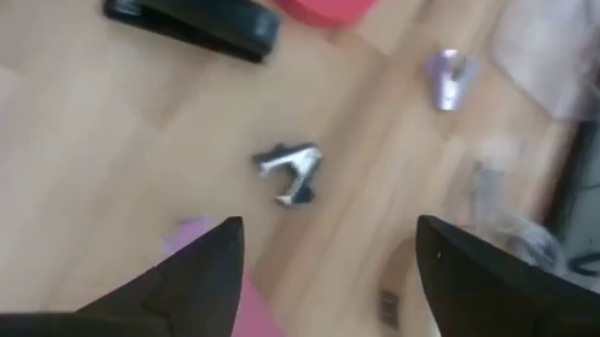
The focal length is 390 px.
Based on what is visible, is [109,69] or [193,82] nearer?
[109,69]

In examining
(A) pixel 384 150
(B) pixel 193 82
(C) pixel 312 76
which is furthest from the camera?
(A) pixel 384 150

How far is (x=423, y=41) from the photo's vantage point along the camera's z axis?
37.8 centimetres

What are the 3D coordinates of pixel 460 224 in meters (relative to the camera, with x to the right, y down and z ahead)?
(0.160, 0.055, 0.389)

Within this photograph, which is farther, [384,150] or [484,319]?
[384,150]

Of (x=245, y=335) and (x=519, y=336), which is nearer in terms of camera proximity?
(x=519, y=336)

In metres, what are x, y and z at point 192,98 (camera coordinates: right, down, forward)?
(-0.081, -0.053, 0.293)

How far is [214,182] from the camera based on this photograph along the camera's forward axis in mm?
298

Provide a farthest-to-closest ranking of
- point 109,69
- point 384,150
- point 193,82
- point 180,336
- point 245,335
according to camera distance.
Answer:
point 384,150 > point 193,82 > point 109,69 > point 245,335 > point 180,336

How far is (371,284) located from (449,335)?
0.270 metres

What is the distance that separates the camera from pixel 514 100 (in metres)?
0.425

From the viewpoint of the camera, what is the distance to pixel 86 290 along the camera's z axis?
26.3 centimetres

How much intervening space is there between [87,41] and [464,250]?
27.9 centimetres

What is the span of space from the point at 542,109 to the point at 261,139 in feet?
1.097

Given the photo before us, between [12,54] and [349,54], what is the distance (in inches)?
9.90

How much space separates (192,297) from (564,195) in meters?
0.482

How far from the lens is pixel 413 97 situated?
37.2cm

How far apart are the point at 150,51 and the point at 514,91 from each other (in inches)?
14.66

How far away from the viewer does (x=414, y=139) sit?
37.1cm

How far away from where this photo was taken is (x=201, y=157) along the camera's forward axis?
0.965 ft

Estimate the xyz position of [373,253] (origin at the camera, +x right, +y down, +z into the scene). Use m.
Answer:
(0.066, 0.075, 0.350)

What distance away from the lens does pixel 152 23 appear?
0.906 ft

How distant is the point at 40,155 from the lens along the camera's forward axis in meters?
0.254
